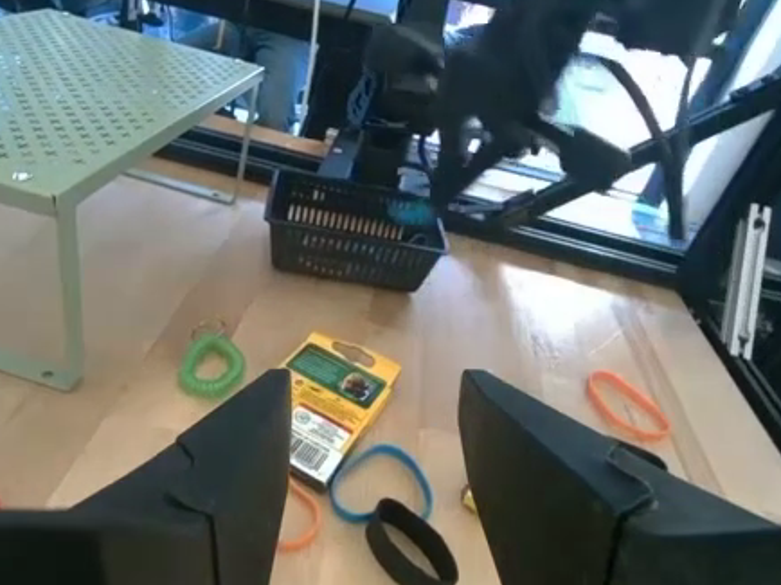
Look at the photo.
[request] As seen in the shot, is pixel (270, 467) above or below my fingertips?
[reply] below
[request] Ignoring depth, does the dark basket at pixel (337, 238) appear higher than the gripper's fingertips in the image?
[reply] yes
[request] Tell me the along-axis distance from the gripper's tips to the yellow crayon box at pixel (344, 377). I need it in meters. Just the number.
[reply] 0.25
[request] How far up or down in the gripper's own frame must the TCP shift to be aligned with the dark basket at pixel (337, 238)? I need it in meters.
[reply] down 0.06
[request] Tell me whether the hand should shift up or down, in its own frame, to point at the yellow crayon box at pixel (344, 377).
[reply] down
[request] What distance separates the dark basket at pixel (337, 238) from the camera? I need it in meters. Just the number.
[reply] 0.47
